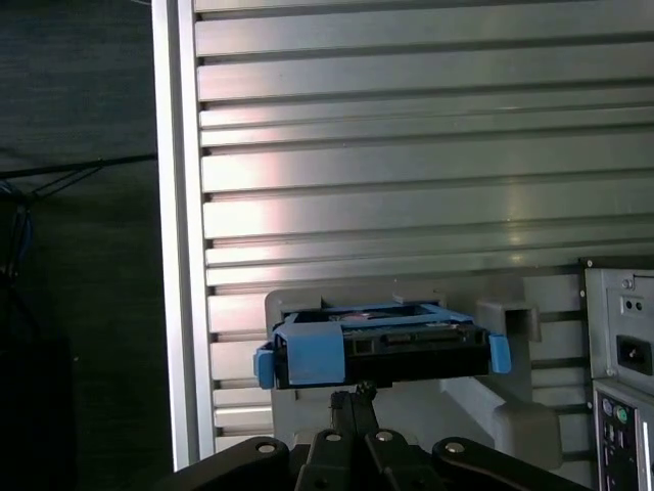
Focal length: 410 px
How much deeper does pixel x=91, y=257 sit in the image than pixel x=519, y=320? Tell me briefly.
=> Pixel x=91, y=257 is 83.8 centimeters farther back.
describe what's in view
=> A black gripper is in front of a black and blue drive-like unit on a grey holder, over a ridged metal surface with grey equipment at the right edge.
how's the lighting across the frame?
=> Uneven, with bright reflections on the ridged metal and a very dark area on the left.
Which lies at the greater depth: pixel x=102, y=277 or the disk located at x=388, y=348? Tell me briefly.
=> pixel x=102, y=277
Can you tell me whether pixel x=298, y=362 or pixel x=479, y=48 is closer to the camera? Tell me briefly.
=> Pixel x=298, y=362, by the look of it.
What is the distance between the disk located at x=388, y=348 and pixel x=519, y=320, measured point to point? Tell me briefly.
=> They're about 17.4 centimeters apart.
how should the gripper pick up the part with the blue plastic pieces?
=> gently, by its outer frame
